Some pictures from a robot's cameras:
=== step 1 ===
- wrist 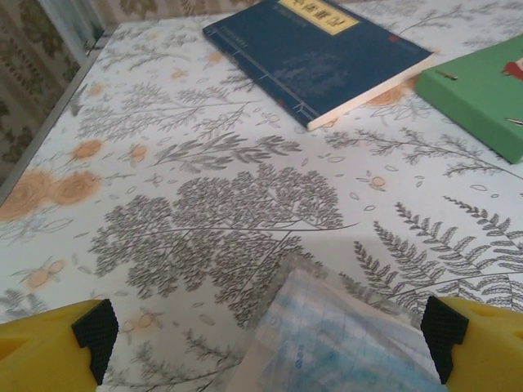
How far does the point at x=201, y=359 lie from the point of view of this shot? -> 15.2cm, roughly.
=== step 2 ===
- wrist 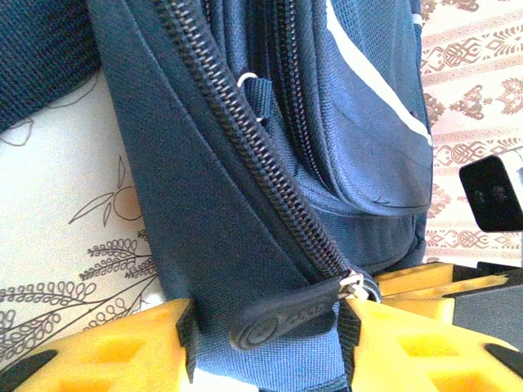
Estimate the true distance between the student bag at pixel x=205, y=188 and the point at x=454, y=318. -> roughly 11.4cm
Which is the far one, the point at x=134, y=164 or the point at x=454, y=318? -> The point at x=454, y=318 is further.
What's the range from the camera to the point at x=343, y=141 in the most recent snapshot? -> About 10.4cm from the camera.
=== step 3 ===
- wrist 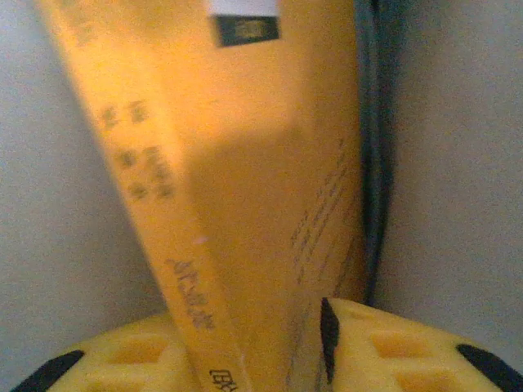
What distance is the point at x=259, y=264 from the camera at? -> About 7.9cm from the camera.
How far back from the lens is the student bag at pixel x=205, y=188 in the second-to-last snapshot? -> I'd say 7.2cm.
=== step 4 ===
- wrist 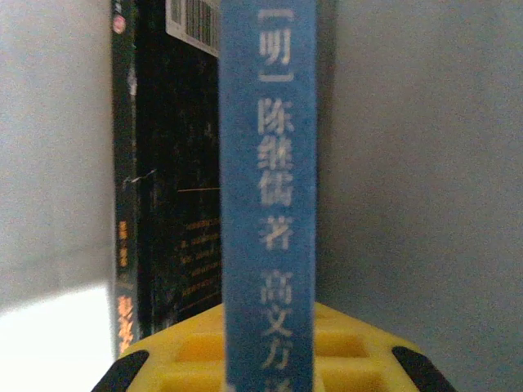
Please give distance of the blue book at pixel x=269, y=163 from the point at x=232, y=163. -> Somewhere around 0.6cm.
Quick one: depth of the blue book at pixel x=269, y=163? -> Maybe 4.7cm.
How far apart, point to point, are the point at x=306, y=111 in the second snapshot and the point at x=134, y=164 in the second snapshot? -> It's about 4.8cm.
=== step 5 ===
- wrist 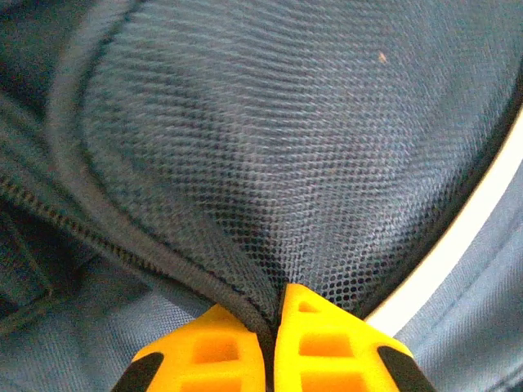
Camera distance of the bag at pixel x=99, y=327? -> Somewhere near 10.9cm.
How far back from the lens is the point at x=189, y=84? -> It's roughly 8.0cm from the lens.
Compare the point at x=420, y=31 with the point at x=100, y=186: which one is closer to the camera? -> The point at x=100, y=186 sits closer.
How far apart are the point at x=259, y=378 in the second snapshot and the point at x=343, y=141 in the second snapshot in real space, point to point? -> They're about 8.2cm apart.
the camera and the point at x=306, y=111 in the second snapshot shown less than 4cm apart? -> no
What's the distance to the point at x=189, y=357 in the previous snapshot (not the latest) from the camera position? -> Close to 7.0cm.
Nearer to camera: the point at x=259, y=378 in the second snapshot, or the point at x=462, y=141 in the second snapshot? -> That's the point at x=259, y=378 in the second snapshot.
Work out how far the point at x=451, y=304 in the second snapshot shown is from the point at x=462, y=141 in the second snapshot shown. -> About 40.7cm.
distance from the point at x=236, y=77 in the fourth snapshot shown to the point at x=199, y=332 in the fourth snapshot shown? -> That's roughly 5.5cm.
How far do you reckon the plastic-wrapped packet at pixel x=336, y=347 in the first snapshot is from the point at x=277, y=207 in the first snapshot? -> 8.6cm or so.
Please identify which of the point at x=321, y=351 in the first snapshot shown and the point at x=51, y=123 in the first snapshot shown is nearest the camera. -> The point at x=321, y=351 in the first snapshot shown is the nearer one.
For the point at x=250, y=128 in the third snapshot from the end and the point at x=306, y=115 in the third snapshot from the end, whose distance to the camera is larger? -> The point at x=306, y=115 in the third snapshot from the end is the more distant one.
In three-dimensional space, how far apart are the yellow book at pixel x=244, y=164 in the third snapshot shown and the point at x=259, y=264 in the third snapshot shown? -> Around 2.5cm, point to point.
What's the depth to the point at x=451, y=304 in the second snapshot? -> I'd estimate 12.5cm.
